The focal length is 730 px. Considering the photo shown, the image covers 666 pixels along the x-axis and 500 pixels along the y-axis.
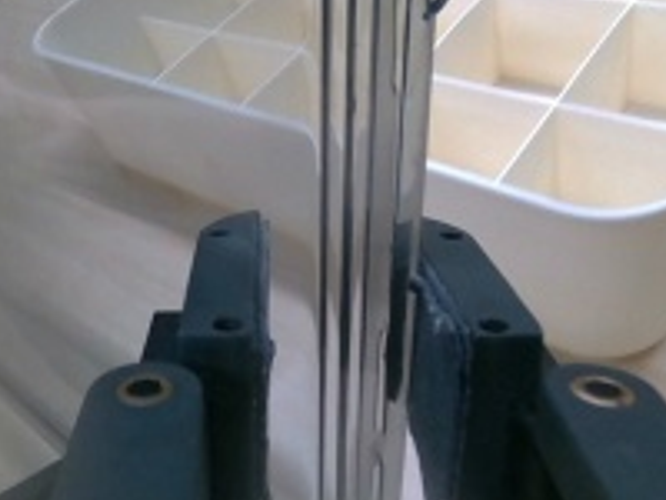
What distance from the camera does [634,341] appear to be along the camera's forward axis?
22.6cm

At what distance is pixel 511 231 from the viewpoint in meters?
0.204

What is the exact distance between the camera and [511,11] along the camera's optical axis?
0.309m

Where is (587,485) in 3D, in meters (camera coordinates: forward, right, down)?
(0.063, 0.021, 0.020)

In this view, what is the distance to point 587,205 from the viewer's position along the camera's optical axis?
0.273 meters

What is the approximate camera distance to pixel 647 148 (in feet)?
0.789

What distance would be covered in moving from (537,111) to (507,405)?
196 mm

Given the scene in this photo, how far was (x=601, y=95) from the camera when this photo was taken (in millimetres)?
284

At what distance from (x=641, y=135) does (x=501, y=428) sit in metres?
0.186

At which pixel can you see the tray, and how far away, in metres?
(631, 245), 0.187 metres

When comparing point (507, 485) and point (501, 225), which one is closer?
point (507, 485)

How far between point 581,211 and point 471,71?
0.148 m

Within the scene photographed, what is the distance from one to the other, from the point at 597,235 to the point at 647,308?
4.1 centimetres

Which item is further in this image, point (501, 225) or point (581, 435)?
point (501, 225)

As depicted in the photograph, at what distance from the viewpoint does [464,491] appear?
0.266ft

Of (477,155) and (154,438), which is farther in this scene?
(477,155)

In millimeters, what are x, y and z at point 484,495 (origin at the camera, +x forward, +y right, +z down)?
(81, 16, 27)

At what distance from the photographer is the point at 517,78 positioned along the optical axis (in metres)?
0.332
